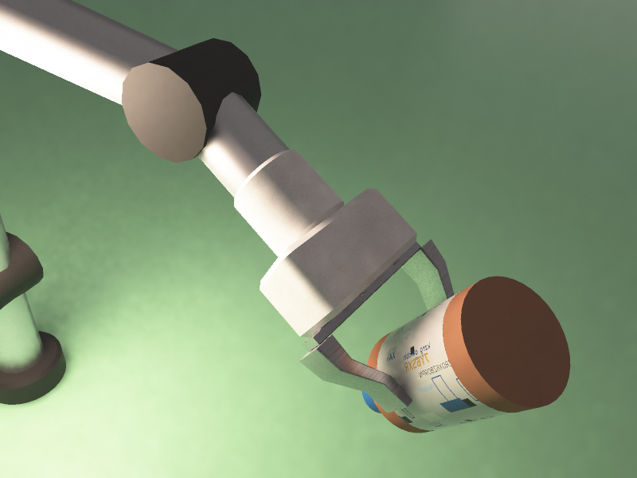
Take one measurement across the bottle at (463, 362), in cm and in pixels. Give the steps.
True size ≈ 6.4 cm
Opposite edges: (448, 298), (477, 421)
Apparent size = sqrt((477 - 448)^2 + (421 - 298)^2) = 126 px
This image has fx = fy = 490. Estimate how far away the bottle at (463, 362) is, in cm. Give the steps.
Depth = focal length * true size / apparent size = 490 * 6.4 / 126 = 24.9 cm
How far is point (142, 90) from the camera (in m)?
0.296
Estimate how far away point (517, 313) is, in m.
0.251
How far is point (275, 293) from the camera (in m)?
0.294
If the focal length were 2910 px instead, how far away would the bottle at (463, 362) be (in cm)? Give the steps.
Depth = focal length * true size / apparent size = 2910 * 6.4 / 126 = 147.8 cm
